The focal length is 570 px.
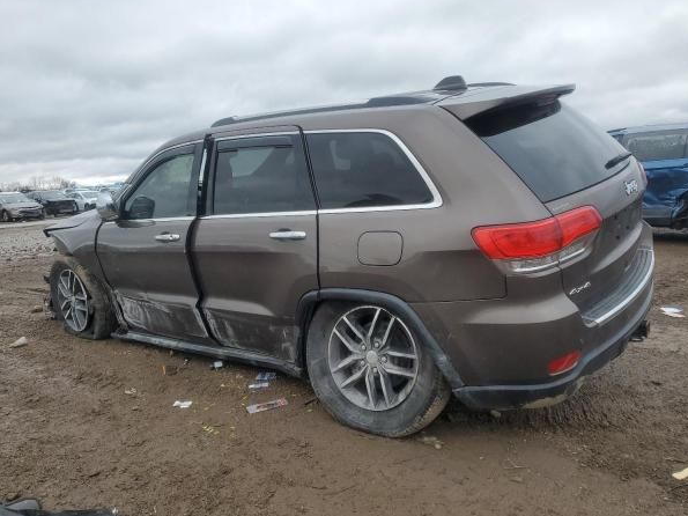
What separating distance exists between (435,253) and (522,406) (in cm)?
86

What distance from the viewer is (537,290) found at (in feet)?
8.52

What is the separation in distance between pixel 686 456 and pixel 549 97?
2.01m

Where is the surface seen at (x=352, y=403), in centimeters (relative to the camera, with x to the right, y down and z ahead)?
(5, 84, 330)

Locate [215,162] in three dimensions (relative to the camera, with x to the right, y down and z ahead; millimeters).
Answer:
(-875, -650, 3895)

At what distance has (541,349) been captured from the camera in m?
2.62

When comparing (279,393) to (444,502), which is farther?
(279,393)

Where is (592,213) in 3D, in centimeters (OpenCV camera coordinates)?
(120, -21, 274)

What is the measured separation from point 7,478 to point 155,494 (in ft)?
2.84

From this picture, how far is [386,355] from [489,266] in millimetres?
824

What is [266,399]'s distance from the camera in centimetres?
384

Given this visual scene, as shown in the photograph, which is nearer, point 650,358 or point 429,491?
point 429,491

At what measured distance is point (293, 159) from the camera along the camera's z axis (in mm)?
3455

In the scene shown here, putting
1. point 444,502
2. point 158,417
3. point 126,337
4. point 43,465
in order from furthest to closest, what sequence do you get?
point 126,337 → point 158,417 → point 43,465 → point 444,502

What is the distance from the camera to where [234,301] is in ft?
12.2

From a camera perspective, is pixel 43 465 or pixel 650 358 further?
pixel 650 358

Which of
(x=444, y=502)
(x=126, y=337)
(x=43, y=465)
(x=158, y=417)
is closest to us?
(x=444, y=502)

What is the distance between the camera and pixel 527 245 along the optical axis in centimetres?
256

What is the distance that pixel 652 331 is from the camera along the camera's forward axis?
187 inches

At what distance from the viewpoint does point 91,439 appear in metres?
3.40

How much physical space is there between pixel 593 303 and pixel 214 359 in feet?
9.63

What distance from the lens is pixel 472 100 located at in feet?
9.76

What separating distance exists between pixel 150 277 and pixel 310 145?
1749 mm
